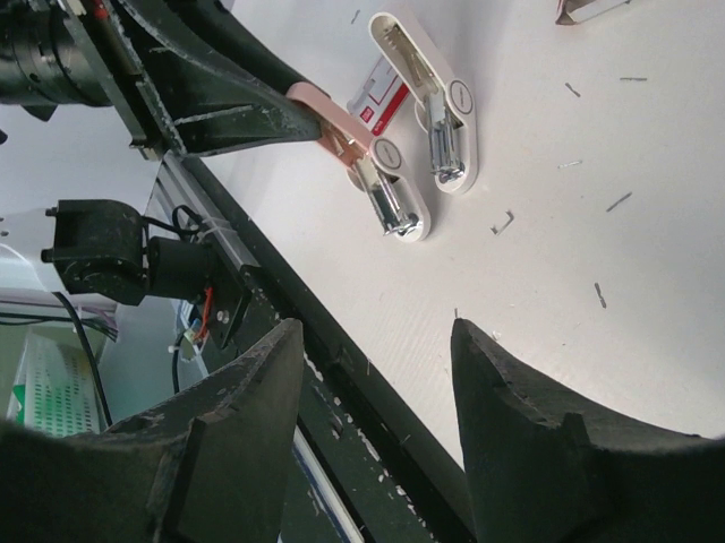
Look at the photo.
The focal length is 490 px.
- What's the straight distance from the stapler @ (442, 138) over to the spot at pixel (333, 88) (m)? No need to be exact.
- The distance is about 0.17 m.
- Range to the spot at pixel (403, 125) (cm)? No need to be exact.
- It's about 34 cm away.
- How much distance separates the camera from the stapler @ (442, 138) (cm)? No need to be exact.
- I'd say 28 cm.
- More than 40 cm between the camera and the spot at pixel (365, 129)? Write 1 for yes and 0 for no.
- 0
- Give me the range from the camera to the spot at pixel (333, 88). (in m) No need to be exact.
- About 0.42 m.
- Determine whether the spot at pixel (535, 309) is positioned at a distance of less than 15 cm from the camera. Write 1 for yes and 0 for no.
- 0
